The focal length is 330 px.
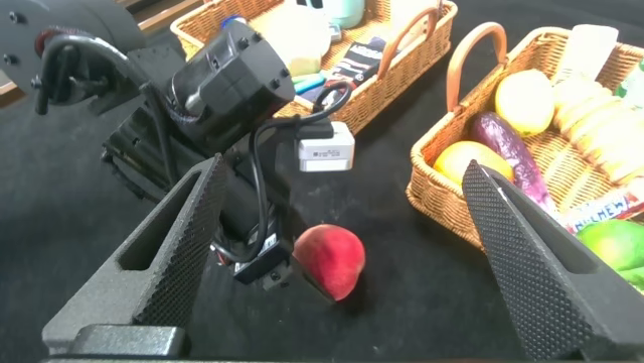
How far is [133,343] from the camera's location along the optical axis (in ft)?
0.203

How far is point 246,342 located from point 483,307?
222 mm

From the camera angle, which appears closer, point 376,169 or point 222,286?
point 222,286

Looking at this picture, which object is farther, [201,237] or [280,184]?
[280,184]

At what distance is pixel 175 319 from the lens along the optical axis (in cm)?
8.5

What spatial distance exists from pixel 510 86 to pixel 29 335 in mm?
594

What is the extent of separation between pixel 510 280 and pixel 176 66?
222 millimetres

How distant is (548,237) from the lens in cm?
8.9

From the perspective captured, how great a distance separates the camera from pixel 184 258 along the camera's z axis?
90mm

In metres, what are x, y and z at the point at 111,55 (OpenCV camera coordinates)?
(-0.121, -0.074, 0.188)

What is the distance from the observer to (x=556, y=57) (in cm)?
42.2

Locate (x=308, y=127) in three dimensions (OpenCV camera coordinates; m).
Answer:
(-0.008, -0.042, 0.239)

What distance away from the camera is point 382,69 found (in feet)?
1.319

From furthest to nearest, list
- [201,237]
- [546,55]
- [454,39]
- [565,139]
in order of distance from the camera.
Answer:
[454,39], [546,55], [565,139], [201,237]

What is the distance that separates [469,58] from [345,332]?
45.0cm

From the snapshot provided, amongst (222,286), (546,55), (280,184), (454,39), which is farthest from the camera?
(454,39)

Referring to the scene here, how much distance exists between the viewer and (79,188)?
457 mm

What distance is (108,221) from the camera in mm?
413

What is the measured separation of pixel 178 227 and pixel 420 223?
305 mm

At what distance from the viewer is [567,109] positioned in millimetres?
372

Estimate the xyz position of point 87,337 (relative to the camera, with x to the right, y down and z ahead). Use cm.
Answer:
(-4.6, 3.0, 6.3)

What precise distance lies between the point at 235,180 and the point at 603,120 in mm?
386

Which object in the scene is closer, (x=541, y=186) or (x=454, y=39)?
(x=541, y=186)
